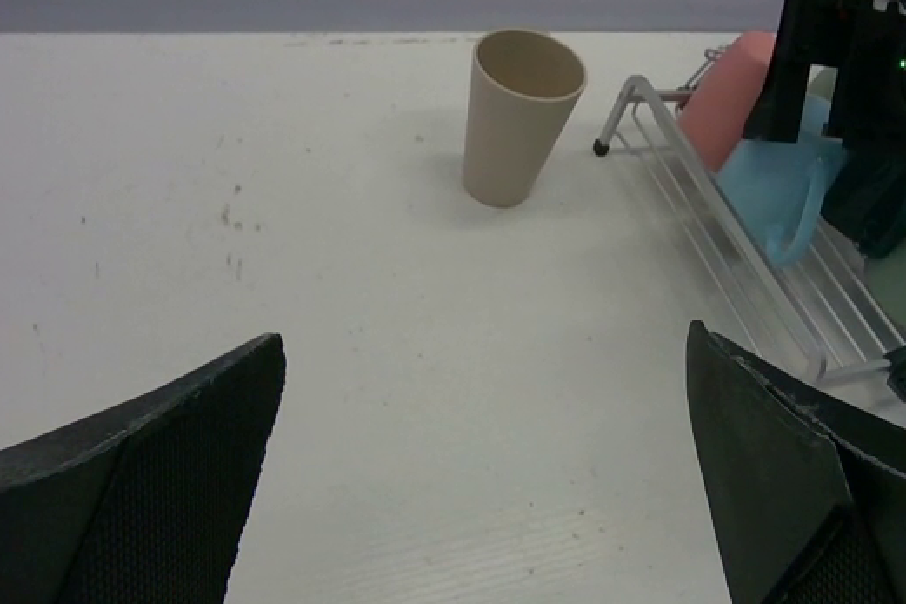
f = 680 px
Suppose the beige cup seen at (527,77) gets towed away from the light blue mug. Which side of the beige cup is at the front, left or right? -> left
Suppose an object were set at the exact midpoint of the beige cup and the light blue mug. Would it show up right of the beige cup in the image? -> yes
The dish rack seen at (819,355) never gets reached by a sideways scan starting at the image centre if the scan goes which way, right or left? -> left
